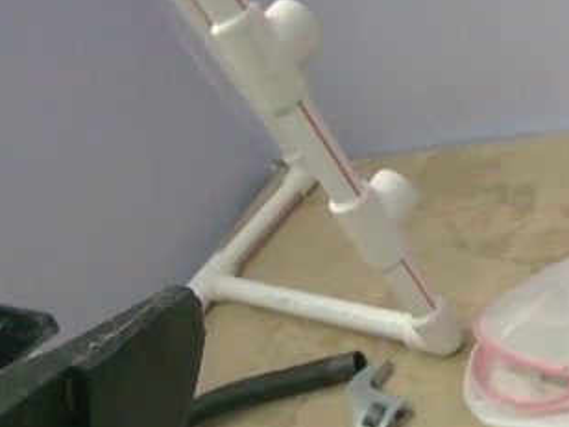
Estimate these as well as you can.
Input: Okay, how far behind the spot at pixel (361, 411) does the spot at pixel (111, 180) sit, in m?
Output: 0.356 metres
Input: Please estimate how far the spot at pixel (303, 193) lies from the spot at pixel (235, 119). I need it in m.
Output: 0.188 metres
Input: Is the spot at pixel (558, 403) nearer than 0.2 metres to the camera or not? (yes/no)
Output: no
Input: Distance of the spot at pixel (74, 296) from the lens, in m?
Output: 0.963 metres
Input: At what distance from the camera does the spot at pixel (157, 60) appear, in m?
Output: 1.057 metres
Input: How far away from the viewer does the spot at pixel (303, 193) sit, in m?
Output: 1.003 metres
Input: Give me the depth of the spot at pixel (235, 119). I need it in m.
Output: 1.132 metres
